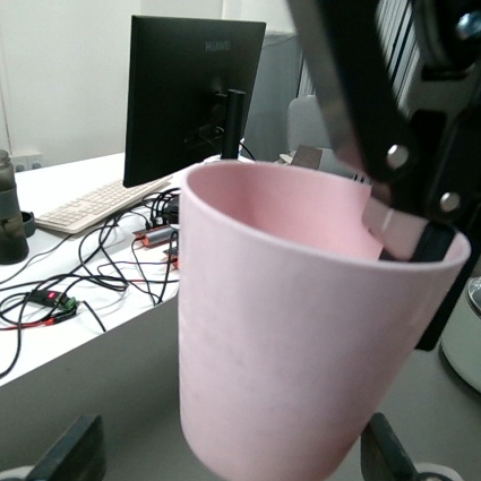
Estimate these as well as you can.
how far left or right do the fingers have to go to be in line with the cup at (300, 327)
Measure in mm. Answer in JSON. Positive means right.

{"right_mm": 20}

